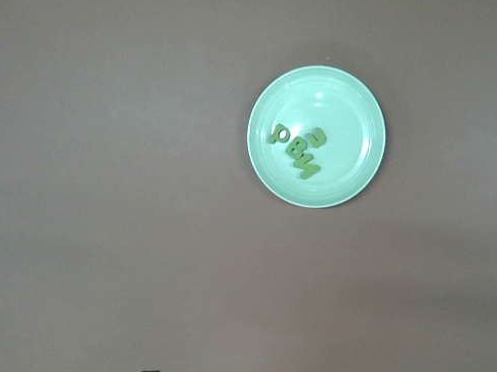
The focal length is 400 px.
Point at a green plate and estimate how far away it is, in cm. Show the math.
Position in the image: (317, 122)
Edge pixels: (316, 66), (316, 207)
Apparent size = 207 - 66 = 141 px
Physical size: about 20.0 cm
Distance from the camera = focal length * physical size / apparent size = 400 * 20.0 / 141 = 56.7 cm
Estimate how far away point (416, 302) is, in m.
0.636
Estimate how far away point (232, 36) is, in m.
0.575
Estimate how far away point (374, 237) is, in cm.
62.0
